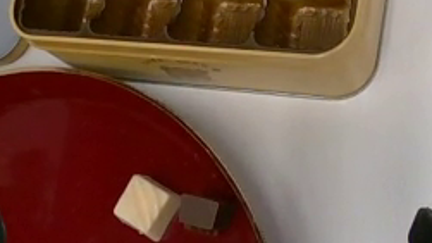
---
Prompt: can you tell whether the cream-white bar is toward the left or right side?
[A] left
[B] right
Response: [A]

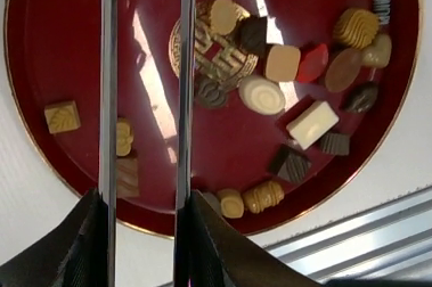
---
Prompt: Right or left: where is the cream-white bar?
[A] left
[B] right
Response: [B]

